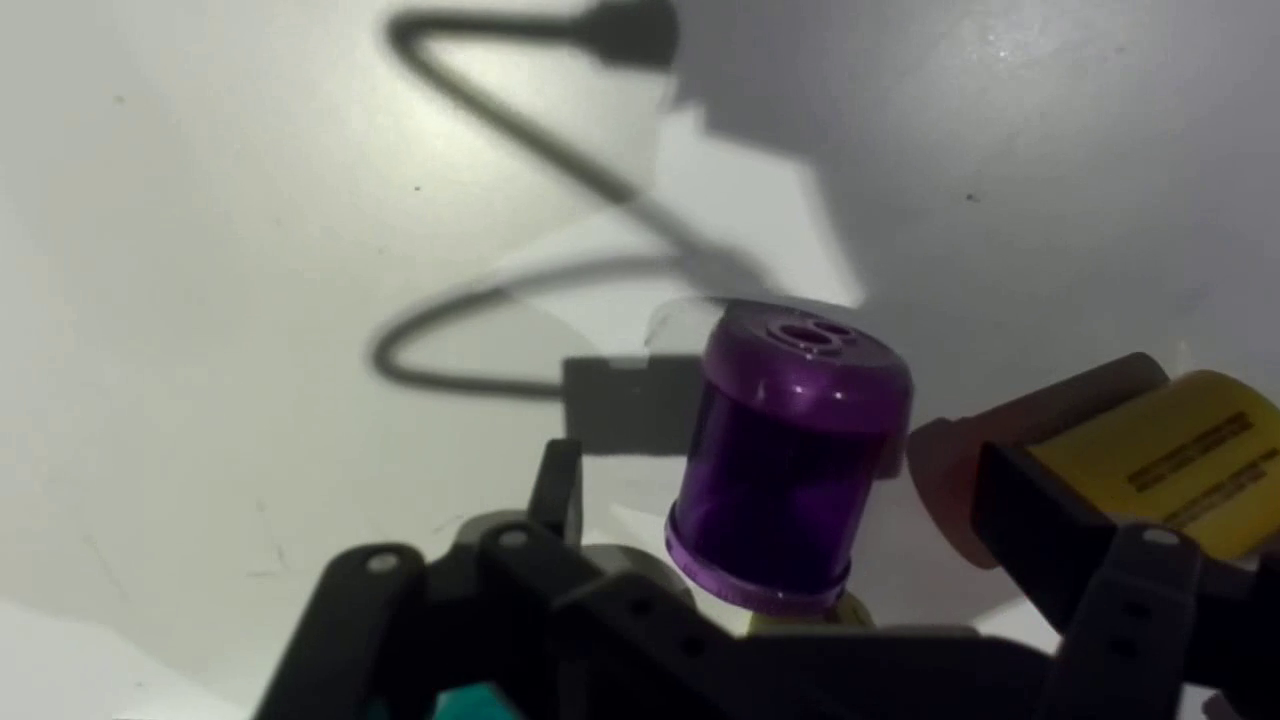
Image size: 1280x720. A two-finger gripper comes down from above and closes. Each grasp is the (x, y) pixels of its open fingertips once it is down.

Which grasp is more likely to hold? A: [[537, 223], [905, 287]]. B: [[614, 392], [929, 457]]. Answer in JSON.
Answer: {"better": "B", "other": "slips"}

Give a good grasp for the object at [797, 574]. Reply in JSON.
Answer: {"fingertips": [[645, 415], [894, 459]]}

